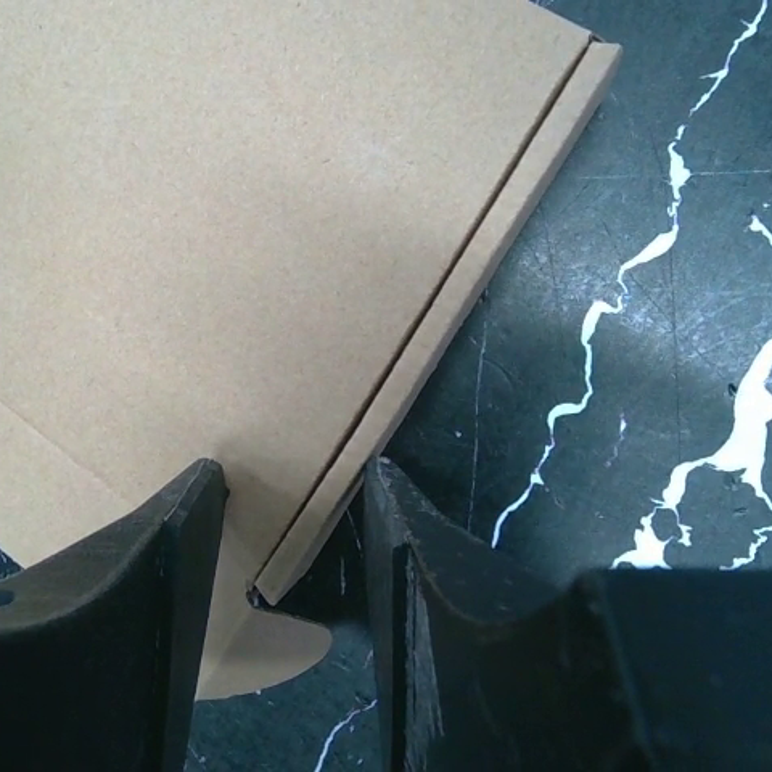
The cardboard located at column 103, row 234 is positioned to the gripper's left.
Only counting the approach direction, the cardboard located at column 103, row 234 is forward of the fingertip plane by forty-nine millimetres.
